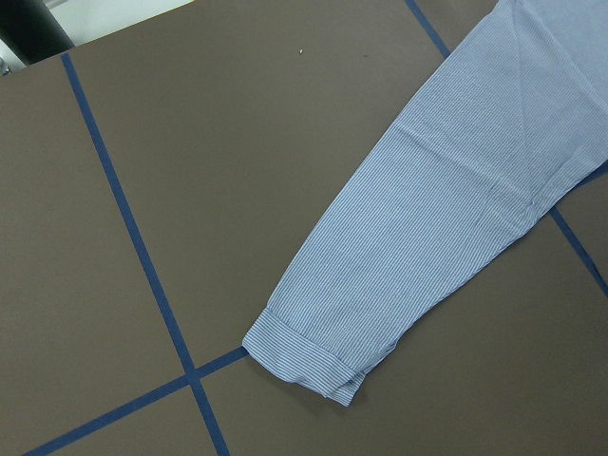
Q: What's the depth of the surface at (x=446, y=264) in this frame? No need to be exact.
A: The surface at (x=446, y=264) sits 45 cm from the camera.
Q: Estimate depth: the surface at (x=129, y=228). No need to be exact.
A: From the viewpoint of this photo, the surface at (x=129, y=228) is 46 cm away.
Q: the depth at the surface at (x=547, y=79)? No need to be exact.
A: The estimated depth of the surface at (x=547, y=79) from the camera is 50 cm.
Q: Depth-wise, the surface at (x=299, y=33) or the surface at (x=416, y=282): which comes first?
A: Comparing the surface at (x=299, y=33) with the surface at (x=416, y=282), the nearer to the camera is the surface at (x=416, y=282).
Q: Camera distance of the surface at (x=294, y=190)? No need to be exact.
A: The surface at (x=294, y=190) appears at a camera distance of 47 cm.
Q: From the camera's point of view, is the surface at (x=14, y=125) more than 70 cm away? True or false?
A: False.
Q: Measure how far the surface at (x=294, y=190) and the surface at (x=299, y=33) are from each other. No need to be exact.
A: The Euclidean distance from the surface at (x=294, y=190) to the surface at (x=299, y=33) measures 20 cm.
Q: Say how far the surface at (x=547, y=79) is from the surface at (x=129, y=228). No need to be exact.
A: Between the surface at (x=547, y=79) and the surface at (x=129, y=228), the distance is 49 cm.
